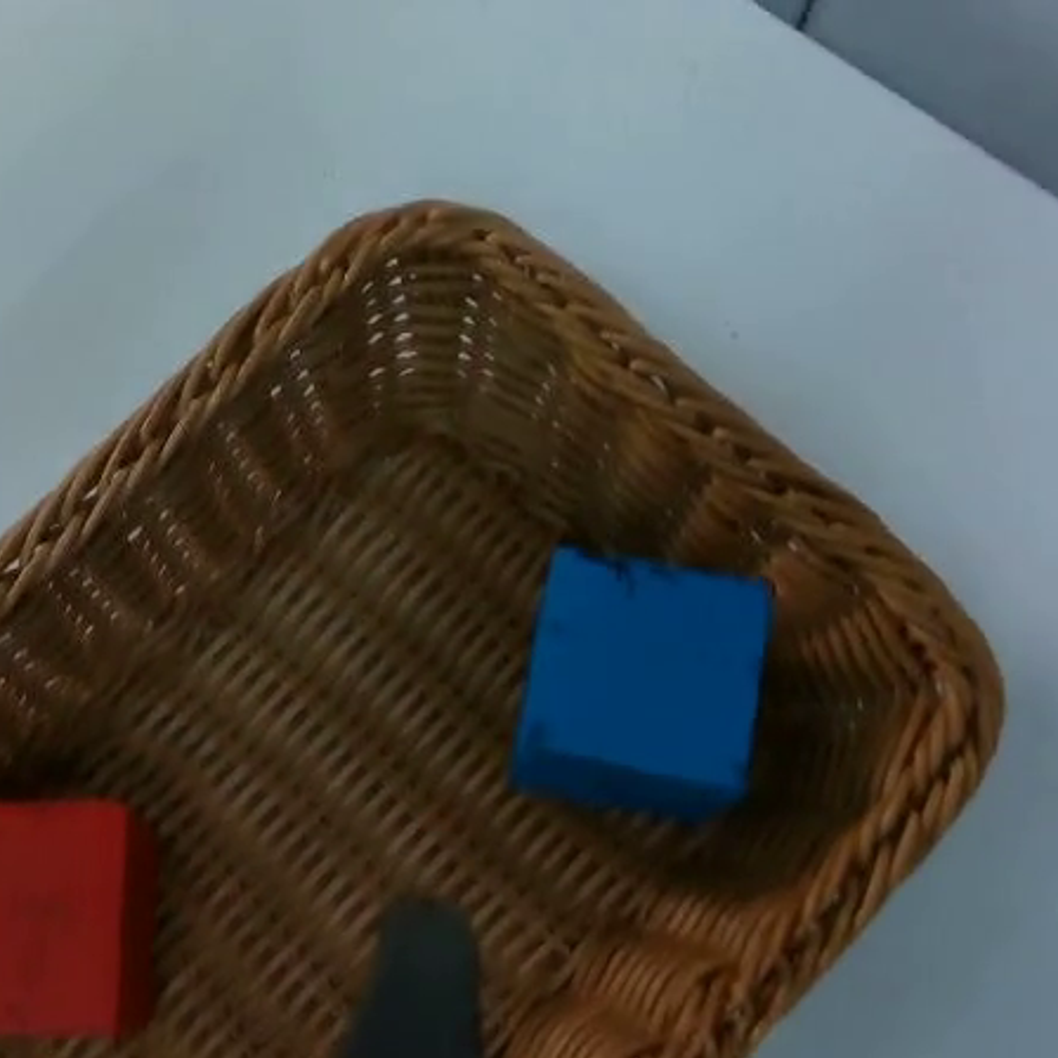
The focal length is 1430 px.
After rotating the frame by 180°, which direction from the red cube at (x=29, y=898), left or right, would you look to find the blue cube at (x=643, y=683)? left
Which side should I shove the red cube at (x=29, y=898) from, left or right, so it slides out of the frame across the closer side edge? right
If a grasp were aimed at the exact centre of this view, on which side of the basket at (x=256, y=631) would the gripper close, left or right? right
